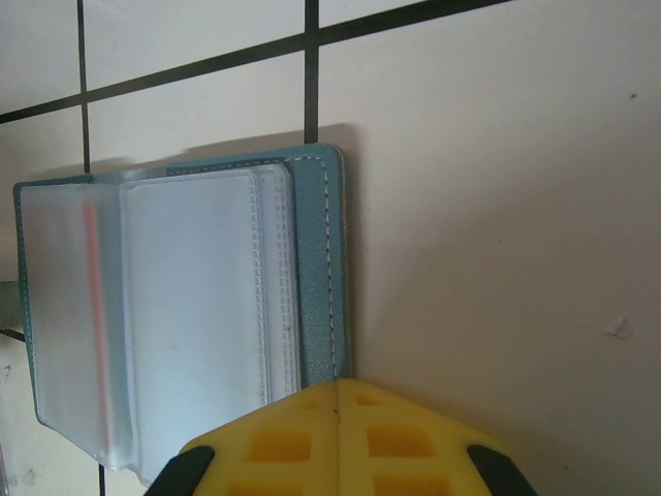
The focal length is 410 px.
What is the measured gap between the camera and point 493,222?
0.250ft

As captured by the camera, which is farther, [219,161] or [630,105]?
[219,161]

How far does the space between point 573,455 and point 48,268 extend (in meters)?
0.173

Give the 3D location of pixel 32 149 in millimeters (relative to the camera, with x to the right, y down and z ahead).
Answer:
(-125, -43, 169)

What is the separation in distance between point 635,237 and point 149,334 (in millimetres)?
122

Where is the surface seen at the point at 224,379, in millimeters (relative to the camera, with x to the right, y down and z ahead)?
(-28, 34, 108)

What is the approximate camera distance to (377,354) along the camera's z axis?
9.1cm

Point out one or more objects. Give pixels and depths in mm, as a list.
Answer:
- card holder (314, 258): 91 mm

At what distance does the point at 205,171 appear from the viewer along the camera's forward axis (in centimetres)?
10.9

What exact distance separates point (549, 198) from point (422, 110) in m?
0.030

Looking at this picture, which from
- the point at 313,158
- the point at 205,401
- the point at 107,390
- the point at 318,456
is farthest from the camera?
the point at 107,390

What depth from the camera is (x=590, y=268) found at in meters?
0.069

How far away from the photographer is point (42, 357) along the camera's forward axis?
16.4 cm

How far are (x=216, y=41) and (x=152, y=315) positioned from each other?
80mm

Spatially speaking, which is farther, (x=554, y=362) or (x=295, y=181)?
(x=295, y=181)

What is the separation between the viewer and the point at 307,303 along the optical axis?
0.093 metres

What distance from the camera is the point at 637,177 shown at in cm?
6.4

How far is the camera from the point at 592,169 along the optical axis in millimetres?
67
